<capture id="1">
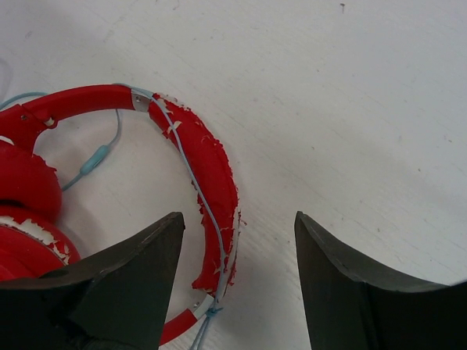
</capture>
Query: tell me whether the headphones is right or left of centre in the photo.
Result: left
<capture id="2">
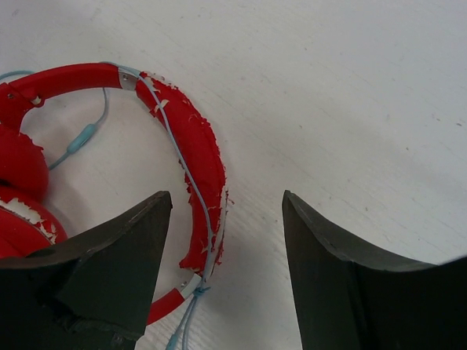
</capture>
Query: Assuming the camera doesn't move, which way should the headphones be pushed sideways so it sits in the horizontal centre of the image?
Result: right
